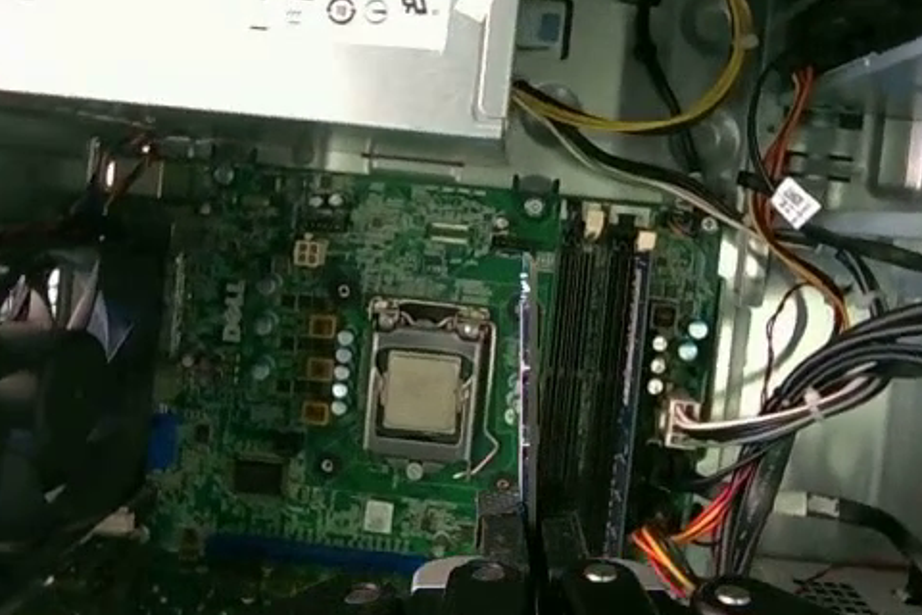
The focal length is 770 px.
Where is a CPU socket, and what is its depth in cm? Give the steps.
Pixel: (433, 348)
Edge pixels: (425, 460), (432, 304)
Size in the image = √((432 - 425)² + (460 - 304)²) = 156 px
Real size ≈ 6.5 cm
Distance = focal length · real size / size in the image = 770 · 6.5 / 156 = 32.1 cm
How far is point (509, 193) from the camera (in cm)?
31.9
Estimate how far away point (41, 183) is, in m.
0.243
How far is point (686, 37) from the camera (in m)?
0.325
